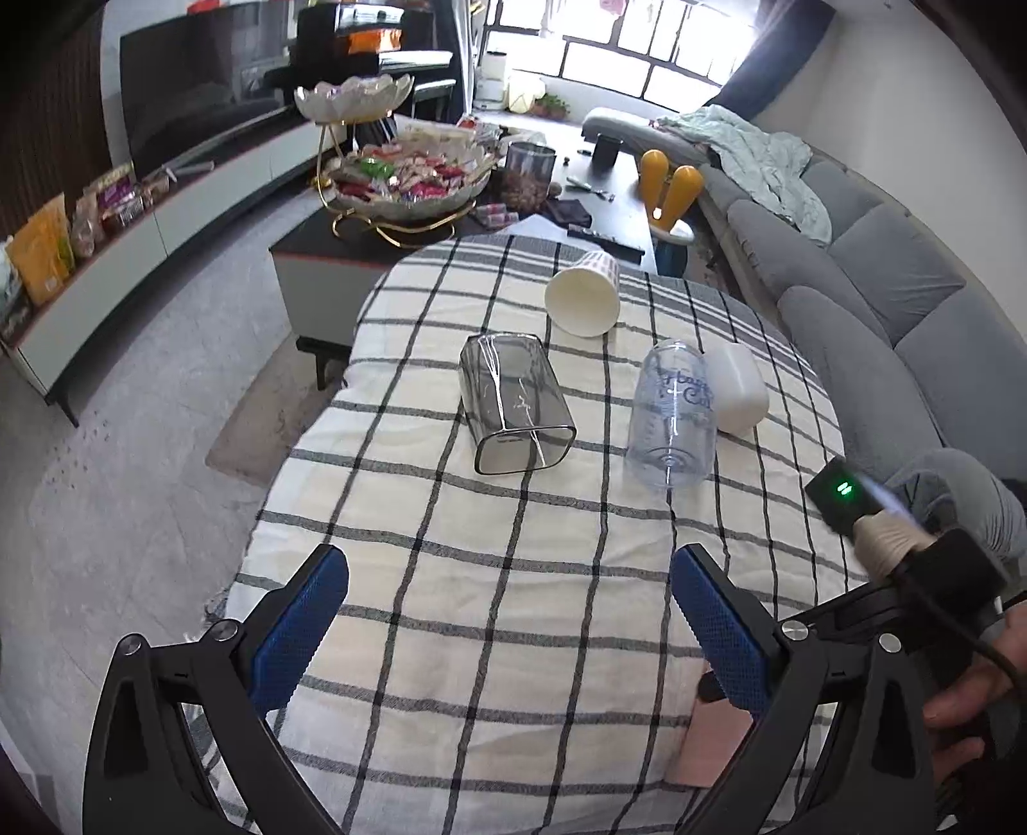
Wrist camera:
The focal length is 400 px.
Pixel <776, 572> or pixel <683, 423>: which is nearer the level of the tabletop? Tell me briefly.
It's pixel <776, 572>.
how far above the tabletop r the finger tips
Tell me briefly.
I'd estimate 12.9 centimeters.
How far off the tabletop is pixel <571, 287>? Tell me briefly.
Its height is 4.9 centimeters.
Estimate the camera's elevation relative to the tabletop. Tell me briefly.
The camera is at 25.6 centimeters.
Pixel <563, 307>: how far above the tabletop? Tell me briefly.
It's 2.5 centimeters up.
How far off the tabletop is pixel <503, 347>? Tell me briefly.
Its height is 5.5 centimeters.
